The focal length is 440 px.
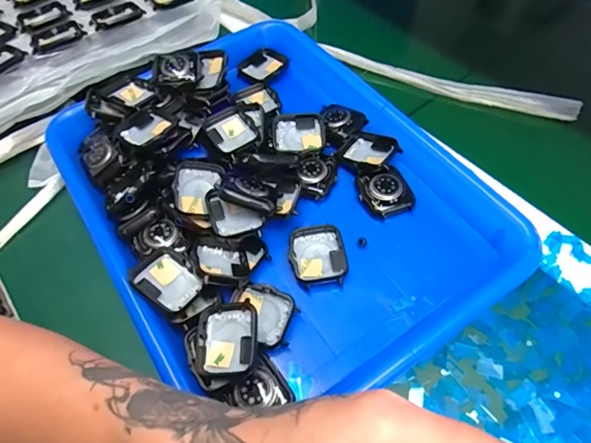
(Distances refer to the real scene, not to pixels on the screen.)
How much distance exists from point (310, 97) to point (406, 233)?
162 mm

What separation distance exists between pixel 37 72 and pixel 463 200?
37.9 centimetres

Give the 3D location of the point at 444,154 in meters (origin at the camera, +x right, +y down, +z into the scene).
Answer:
(0.122, -0.055, 0.359)

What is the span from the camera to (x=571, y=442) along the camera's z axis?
247mm

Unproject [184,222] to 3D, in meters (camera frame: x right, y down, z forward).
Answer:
(-0.079, 0.001, 0.308)

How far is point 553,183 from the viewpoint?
51.7 centimetres

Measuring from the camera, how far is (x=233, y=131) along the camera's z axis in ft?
1.179

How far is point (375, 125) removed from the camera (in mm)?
375

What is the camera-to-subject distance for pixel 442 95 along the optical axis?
1.332ft

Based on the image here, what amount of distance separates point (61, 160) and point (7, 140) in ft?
0.182

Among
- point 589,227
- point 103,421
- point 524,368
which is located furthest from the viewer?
point 589,227

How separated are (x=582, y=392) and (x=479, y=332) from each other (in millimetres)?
64

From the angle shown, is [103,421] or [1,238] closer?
[103,421]

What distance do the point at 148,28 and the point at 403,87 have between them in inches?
9.88

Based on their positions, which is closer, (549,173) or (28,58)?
(28,58)

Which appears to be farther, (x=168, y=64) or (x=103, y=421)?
(x=168, y=64)

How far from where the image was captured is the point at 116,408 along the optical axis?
0.627ft

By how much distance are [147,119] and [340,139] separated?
159 mm

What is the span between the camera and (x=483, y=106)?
1.297ft

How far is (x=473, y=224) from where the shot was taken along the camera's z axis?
31.6 centimetres

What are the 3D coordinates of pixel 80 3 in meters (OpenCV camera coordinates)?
(-0.213, -0.216, 0.431)

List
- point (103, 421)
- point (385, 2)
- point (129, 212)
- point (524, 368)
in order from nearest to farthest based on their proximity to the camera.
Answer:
point (103, 421)
point (524, 368)
point (129, 212)
point (385, 2)

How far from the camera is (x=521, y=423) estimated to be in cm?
25.4
